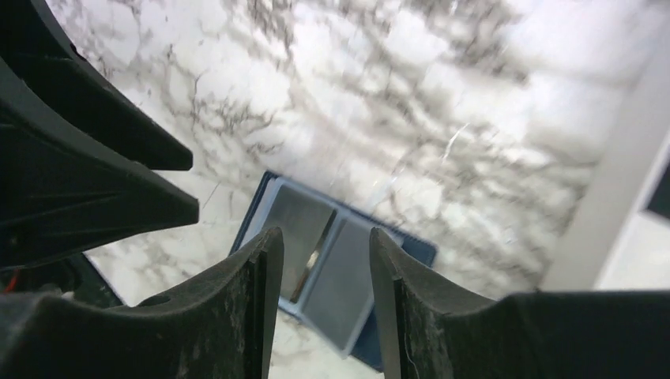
Find the depth of the surface at (338,55). Give it in meters.
The surface at (338,55) is at a depth of 0.305 metres.
Find the depth of the surface at (24,234). Give it in meters.
The surface at (24,234) is at a depth of 0.138 metres.
Find the depth of the surface at (336,281). Give it in meters.
The surface at (336,281) is at a depth of 0.259 metres.
Find the depth of the surface at (471,229). Give it in meters.
The surface at (471,229) is at a depth of 0.261 metres.
Find the depth of the surface at (306,341). Give it in meters.
The surface at (306,341) is at a depth of 0.281 metres.
Find the depth of the surface at (257,307). Give it in meters.
The surface at (257,307) is at a depth of 0.100 metres.
Work out how far the surface at (577,47) is from the camera's viewpoint. Give it in meters.
The distance from the camera to the surface at (577,47) is 0.258 metres.
Not the pixel distance, the real one: how far is the surface at (336,281) from the surface at (471,229), in meters?
Between the surface at (336,281) and the surface at (471,229), the distance is 0.110 metres.
